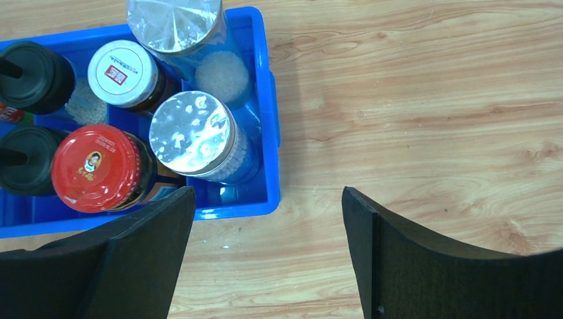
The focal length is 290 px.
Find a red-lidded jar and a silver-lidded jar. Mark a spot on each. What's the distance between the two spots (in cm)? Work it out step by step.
Red-lidded jar: at (110, 177), depth ~ 20.4 cm
Silver-lidded jar: at (202, 146), depth ~ 18.9 cm
Offset in the image plane ~ 7.4 cm
Depth offset = 20.4 - 18.9 = 1.5 cm
Total distance = sqrt(offset in the image plane**2 + depth offset**2) = sqrt(7.4**2 + 1.5**2) = 7.6 cm
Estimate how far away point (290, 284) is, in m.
0.322
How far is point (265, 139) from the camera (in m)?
0.259
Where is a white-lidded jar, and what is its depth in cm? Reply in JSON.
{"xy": [131, 83], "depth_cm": 25.6}
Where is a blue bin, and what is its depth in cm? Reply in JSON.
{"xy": [32, 215], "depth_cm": 29.1}
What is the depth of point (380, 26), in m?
0.351
